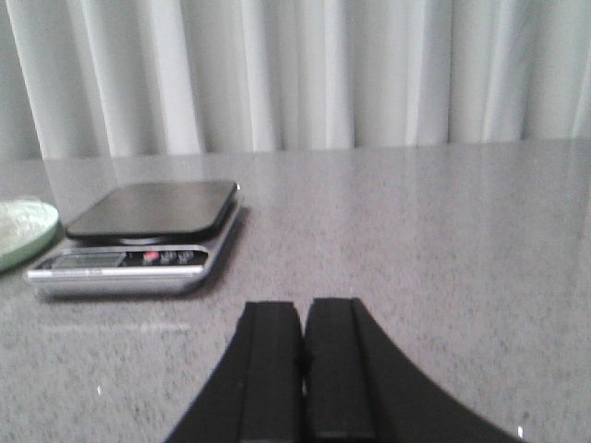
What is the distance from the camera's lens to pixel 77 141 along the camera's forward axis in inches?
33.33

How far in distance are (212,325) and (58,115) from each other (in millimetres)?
674

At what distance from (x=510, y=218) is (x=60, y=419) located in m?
0.419

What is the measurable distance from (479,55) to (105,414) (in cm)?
72.5

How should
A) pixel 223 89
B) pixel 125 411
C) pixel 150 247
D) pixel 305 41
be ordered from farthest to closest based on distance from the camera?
pixel 223 89
pixel 305 41
pixel 150 247
pixel 125 411

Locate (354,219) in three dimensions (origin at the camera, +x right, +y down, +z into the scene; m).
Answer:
(0.066, 0.009, 0.483)

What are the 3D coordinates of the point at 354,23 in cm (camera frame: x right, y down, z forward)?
(9.8, -29.8, 72.8)

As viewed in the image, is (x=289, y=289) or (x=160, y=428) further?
(x=289, y=289)

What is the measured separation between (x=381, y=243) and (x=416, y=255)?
0.121 feet

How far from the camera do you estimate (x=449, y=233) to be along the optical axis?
43.6 cm

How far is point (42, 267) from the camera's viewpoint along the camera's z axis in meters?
0.370

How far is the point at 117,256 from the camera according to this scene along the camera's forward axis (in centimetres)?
37.8

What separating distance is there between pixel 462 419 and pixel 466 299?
279 mm

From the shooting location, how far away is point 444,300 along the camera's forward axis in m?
0.328

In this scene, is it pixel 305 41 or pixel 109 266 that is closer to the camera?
pixel 109 266

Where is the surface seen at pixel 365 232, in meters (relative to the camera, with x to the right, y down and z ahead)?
(0.072, 0.021, 0.448)

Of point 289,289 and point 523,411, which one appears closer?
point 523,411

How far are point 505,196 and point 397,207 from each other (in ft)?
0.411

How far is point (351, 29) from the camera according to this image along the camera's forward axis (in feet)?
2.394

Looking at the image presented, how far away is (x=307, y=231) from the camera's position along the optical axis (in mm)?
459

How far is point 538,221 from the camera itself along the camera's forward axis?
450mm

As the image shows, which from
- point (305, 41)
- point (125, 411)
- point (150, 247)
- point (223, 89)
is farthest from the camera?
point (223, 89)

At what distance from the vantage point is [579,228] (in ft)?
1.405
